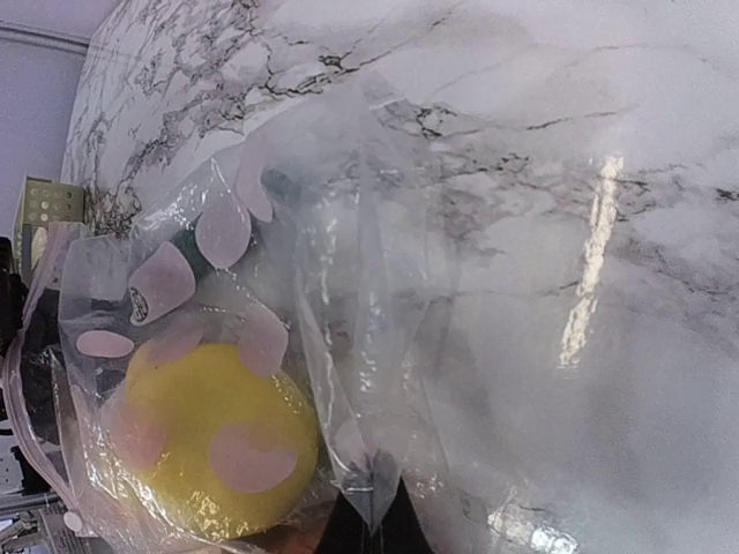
> Looking at this photo, what's the depth of the spot at (51, 215)?
0.367 m.
> How far away from the viewer does the spot at (187, 54) sit?
0.233 m.
> Give me the range from the camera to the spot at (79, 69).
0.588 m.
> Compute the depth of the spot at (480, 248) in camera coordinates.
0.111 m.
> For this photo, is the spot at (296, 232) or the spot at (472, 347) closer to the camera?
The spot at (472, 347).
> depth of the spot at (477, 188)
0.111 m.
